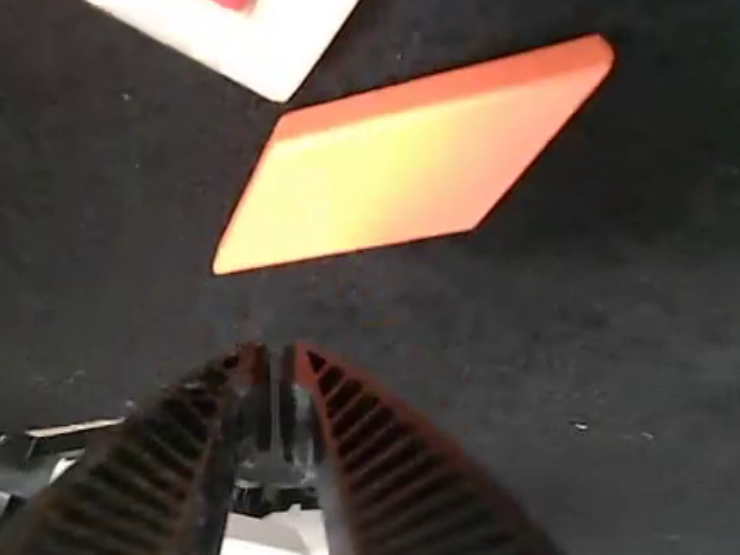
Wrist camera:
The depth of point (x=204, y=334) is 16.7 centimetres.
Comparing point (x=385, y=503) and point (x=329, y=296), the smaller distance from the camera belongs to point (x=385, y=503).
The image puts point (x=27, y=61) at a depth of 11.7 centimetres.
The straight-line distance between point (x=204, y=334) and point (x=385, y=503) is 8.3 centimetres.
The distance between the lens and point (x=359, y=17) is 10.7 centimetres.
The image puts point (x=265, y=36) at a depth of 10.5 centimetres.
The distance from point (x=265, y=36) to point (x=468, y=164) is 3.6 centimetres.
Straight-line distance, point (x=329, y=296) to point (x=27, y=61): 6.9 centimetres.
